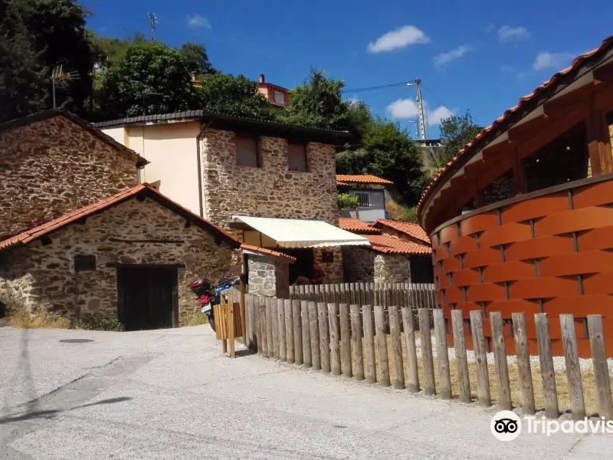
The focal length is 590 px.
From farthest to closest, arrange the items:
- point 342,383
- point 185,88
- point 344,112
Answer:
1. point 344,112
2. point 185,88
3. point 342,383

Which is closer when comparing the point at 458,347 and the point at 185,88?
the point at 458,347

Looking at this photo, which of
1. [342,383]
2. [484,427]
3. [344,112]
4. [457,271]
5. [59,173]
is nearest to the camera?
[484,427]

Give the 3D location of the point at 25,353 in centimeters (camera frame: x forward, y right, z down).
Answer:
(953, -451, 199)

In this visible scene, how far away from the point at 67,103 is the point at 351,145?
21.9m

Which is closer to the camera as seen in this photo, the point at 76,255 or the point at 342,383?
the point at 342,383

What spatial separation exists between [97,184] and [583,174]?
15.1m

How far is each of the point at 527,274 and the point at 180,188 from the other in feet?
51.4

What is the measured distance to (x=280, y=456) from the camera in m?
4.27

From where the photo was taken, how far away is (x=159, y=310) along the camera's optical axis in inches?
664

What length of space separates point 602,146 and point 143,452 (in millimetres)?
6260

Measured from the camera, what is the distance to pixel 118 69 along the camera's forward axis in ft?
120

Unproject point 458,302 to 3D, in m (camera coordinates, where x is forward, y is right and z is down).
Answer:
(9.31, 2.42, 1.15)

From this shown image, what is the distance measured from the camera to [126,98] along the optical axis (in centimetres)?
3626

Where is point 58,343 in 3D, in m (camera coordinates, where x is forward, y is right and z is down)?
(10.90, -4.56, 2.09)

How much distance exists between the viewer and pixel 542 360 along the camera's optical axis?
495 cm

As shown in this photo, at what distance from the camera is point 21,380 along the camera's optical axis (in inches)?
289

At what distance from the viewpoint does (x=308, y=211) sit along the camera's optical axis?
23581 mm

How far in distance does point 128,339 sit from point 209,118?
33.7 ft

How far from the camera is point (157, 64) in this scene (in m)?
36.1

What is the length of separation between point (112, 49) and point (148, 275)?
4623 cm

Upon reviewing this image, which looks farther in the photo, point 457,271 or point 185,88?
point 185,88

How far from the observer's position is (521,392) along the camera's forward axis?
5.12m
